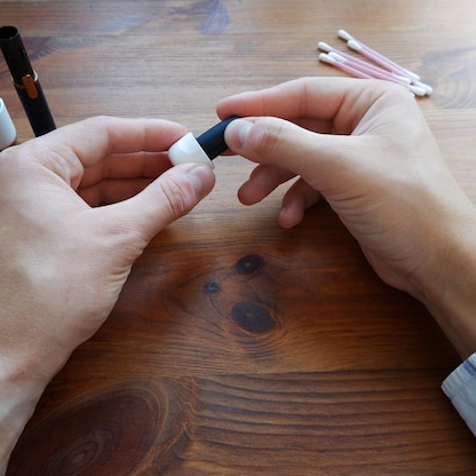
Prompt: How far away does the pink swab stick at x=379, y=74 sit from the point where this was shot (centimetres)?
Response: Looks like 41.3cm.

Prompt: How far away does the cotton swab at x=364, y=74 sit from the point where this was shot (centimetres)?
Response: Looks like 41.4cm.

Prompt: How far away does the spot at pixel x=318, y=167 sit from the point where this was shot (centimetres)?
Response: Looks like 32.2cm.

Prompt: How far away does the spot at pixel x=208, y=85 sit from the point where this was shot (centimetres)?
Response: Looks like 40.6cm.

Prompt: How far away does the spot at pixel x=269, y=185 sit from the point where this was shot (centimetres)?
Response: Looks like 36.0cm.

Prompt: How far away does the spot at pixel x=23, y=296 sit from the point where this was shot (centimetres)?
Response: Looks like 29.1cm.

